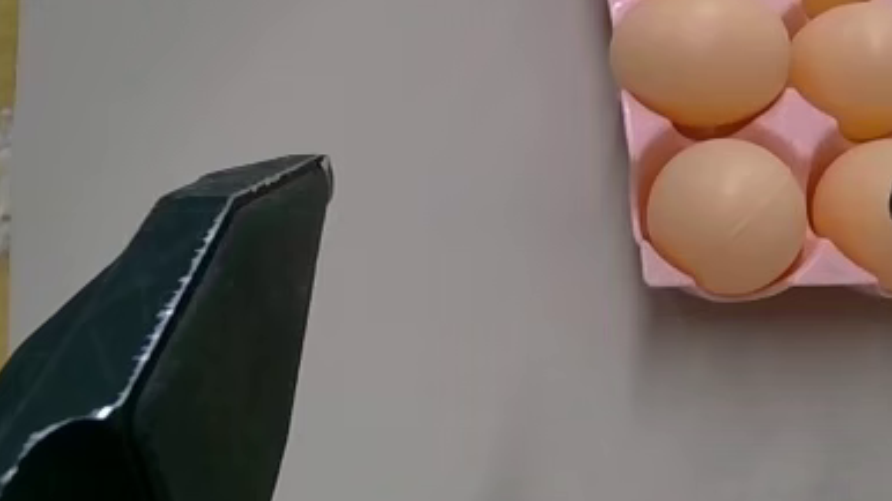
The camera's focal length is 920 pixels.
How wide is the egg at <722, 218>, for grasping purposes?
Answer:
Approximately 39mm.
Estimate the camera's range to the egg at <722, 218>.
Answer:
Approximately 215mm.
